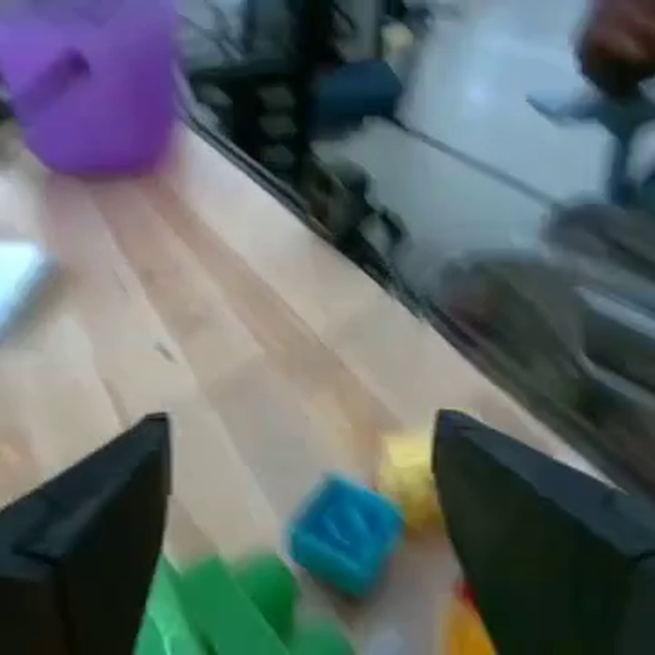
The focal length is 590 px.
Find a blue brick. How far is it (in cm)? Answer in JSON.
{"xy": [346, 524], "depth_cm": 22.5}
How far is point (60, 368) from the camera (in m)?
0.342
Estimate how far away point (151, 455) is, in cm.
8.9
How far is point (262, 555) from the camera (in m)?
0.241
